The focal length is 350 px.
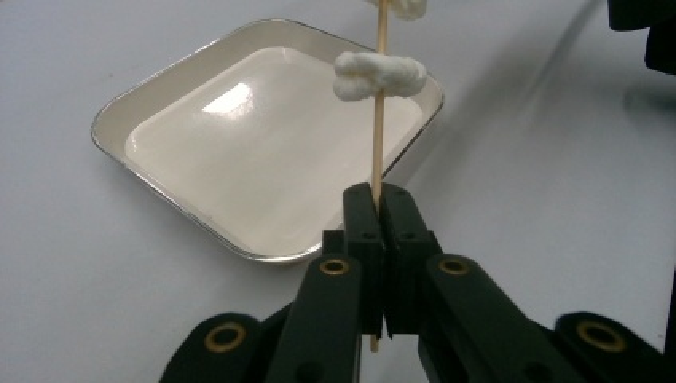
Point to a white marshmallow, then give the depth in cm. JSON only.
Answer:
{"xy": [380, 75], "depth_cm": 10.5}

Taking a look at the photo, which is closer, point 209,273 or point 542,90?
point 209,273

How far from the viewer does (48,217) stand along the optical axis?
0.542 ft

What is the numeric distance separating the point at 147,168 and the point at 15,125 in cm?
9.9

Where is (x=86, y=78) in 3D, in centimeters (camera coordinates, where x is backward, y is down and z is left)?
(-23.3, -7.6, 17.1)

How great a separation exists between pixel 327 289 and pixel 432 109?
15.8 centimetres

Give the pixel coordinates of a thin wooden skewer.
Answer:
(378,144)

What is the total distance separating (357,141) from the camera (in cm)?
19.4

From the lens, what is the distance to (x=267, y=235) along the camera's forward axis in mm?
158

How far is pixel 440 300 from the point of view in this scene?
63mm

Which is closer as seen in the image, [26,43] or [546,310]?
[546,310]

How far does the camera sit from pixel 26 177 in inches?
7.10

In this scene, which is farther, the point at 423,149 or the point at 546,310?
the point at 423,149

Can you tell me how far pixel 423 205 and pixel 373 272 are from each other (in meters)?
0.098

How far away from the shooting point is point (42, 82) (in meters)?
0.231

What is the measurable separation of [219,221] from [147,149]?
0.068 meters

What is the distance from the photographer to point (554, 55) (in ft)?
0.822

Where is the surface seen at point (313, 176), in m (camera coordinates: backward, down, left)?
(-0.179, -0.008, 0.013)

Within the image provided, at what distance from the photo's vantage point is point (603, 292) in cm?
14.3
